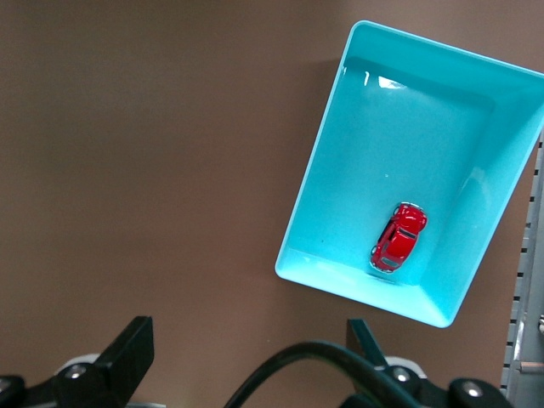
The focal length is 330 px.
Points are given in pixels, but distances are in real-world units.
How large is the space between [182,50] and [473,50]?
1.332 feet

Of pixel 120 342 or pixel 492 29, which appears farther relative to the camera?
pixel 492 29

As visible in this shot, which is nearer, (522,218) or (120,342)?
(120,342)

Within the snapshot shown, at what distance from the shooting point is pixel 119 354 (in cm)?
11.8

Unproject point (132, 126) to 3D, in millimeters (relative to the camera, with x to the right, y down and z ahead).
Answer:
(-213, -119, 492)

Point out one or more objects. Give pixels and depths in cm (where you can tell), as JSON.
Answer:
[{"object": "black cable", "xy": [327, 357]}, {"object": "metal rail", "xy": [531, 280]}, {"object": "blue box", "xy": [317, 173], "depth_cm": 49.4}]

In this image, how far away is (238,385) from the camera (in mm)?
563

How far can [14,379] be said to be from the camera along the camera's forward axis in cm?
10.0

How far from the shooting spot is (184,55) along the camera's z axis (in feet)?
1.53

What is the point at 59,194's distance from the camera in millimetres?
519

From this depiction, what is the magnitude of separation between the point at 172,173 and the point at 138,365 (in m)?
0.40

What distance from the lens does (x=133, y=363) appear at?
5.04 inches

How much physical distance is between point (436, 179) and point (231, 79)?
33.4 centimetres

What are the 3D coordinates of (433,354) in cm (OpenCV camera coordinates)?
(26.0, 24.3, 53.3)

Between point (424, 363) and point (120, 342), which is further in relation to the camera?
point (424, 363)

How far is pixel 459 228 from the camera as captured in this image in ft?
1.53

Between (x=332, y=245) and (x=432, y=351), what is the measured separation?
0.798 feet

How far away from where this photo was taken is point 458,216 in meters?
0.47
